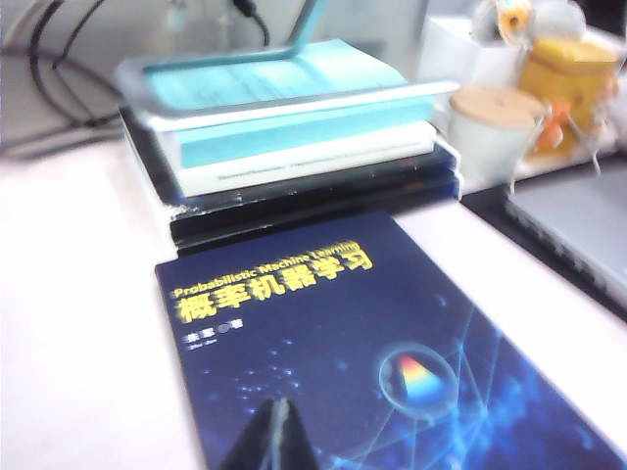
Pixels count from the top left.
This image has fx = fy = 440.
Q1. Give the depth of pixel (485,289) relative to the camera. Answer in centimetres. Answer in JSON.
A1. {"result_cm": 36.8}

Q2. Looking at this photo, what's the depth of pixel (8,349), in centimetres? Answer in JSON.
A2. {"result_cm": 29.1}

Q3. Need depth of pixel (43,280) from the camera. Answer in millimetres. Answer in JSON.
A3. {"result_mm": 339}

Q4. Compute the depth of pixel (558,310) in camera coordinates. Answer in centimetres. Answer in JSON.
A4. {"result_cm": 35.5}

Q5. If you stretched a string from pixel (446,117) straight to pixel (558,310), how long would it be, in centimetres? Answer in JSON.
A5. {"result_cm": 24.6}

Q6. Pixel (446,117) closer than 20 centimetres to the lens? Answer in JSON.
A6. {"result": false}

